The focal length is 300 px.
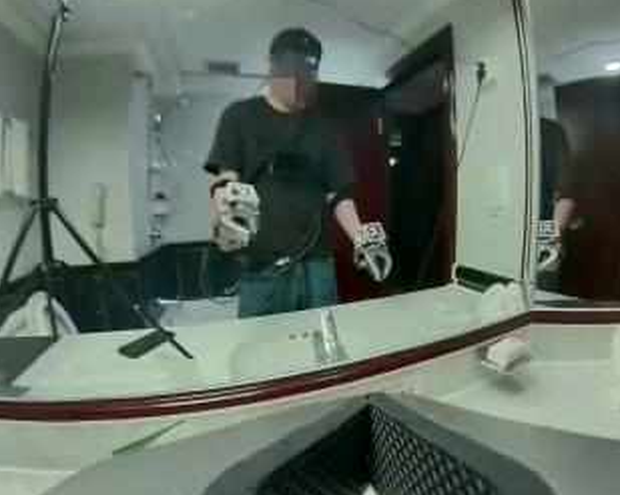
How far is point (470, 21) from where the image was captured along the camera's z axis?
3.033ft

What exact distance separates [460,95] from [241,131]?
87.0 cm

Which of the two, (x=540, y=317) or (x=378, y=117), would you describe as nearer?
(x=540, y=317)

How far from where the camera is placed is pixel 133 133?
1.584 meters

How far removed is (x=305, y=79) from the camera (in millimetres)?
952

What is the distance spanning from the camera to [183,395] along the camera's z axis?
396 millimetres

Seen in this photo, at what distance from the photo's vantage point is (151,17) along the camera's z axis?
1294mm

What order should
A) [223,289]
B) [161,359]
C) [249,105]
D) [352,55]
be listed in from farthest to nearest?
[223,289] > [352,55] > [249,105] > [161,359]

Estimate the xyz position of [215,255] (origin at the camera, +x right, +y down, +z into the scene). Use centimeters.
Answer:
(-72.6, 6.2, 233.2)

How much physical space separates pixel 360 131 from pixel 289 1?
0.833m

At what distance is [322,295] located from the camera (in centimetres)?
118.5

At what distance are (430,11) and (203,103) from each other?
1629mm

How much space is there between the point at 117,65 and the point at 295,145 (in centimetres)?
130.0

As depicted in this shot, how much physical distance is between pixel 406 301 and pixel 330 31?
1501 millimetres

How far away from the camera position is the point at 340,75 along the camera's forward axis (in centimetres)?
175.0

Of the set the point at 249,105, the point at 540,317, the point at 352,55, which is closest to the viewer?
the point at 540,317

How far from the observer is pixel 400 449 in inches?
3.24

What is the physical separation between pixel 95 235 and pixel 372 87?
1827mm

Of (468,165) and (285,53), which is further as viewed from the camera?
(468,165)

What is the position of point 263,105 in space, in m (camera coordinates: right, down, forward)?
(-0.173, -0.499, 1.019)

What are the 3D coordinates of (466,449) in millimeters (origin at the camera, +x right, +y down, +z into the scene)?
(38, 53, 63)

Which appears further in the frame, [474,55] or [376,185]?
[376,185]

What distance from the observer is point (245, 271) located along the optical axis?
1116 mm
